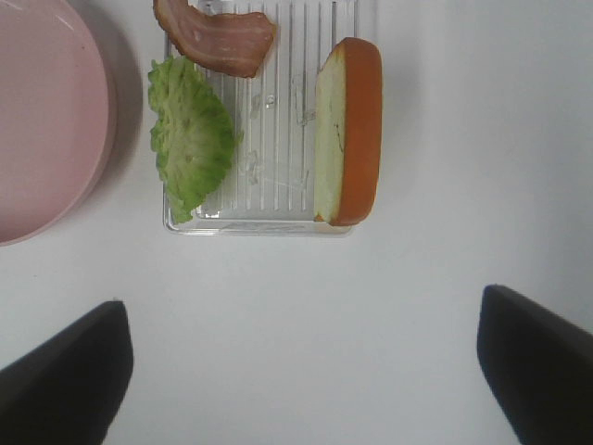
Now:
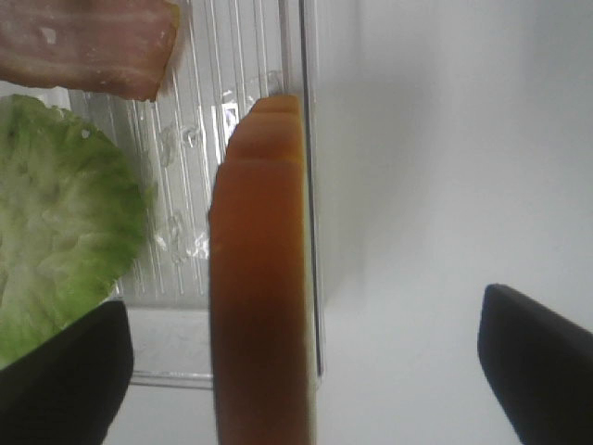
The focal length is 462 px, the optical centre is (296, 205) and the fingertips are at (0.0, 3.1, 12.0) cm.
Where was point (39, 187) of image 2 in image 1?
[182, 116]
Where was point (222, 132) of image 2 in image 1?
[290, 100]
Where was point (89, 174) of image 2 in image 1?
[205, 119]
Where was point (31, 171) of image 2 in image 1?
[181, 103]
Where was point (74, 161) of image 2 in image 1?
[199, 108]
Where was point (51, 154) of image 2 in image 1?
[189, 100]
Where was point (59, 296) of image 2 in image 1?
[180, 188]
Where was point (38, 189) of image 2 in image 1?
[182, 116]
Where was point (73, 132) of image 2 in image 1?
[202, 90]
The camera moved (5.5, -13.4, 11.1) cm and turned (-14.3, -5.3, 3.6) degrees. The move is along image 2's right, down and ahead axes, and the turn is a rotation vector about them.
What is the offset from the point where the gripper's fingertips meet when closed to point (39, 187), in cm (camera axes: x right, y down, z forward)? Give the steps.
Match in image 1: (182, 116)
Lens distortion: small
Corrected for the turn = (182, 116) rotated by (14.3, 5.3, -3.6) degrees = (210, -2)
Disparity in y = -2 - 187 = -189 px
Pixels from centre = -2 - 205 = -207 px
Depth = (focal length · move down - pixels from centre · move ahead) / disparity = (462 · (-13.4) - (-207) · 11.1) / (-189) = (-6190.8 - (-2297.7)) / (-189) = -3893.1 / (-189) = 20.6 cm
Right of the camera ≈ -11.3 cm
Down from the camera ≈ -0.8 cm
From the fingertips = (right, down, depth) - fingertips = (-11.3, -0.8, 20.6) - (0.0, 3.1, 12.0) = (-11.3, -3.9, 8.6) cm
Is that point where the fingertips would close? no
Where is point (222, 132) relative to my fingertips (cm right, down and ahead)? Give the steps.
Match in image 1: (290, 100)
Lens distortion: small
Corrected for the turn = (290, 100) rotated by (14.3, 5.3, -3.6) degrees = (323, -33)
Disparity in y = -33 - 132 = -165 px
Pixels from centre = -33 - 205 = -238 px
Depth = (focal length · move down - pixels from centre · move ahead) / disparity = (462 · (-13.4) - (-238) · 11.1) / (-165) = (-6190.8 - (-2641.8)) / (-165) = -3549 / (-165) = 21.5 cm
Right of the camera = (x - centre x) · depth / focal length = (222 - 296) · 21.5 / 462 = -3.4 cm
Down from the camera = (y - centre y) · depth / focal length = (132 - 205) · 21.5 / 462 = -3.4 cm
From the fingertips = (right, down, depth) - fingertips = (-3.4, -3.4, 21.5) - (0.0, 3.1, 12.0) = (-3.4, -6.5, 9.5) cm
Is that point where the fingertips would close? no
